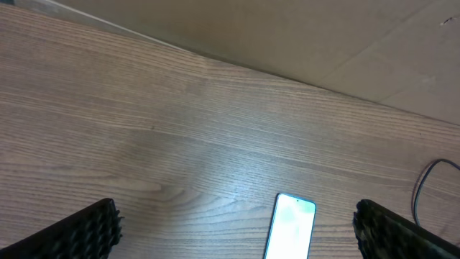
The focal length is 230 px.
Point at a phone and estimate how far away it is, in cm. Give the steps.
Location: (292, 219)
Edges: (270, 225), (311, 232)
Apparent size = sqrt((311 - 270)^2 + (232 - 225)^2) = 42 px
True size: about 7.6 cm
Depth = focal length * true size / apparent size = 230 * 7.6 / 42 = 41.6 cm
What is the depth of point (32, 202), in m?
0.354
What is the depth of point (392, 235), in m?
0.071
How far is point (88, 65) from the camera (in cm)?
41.4
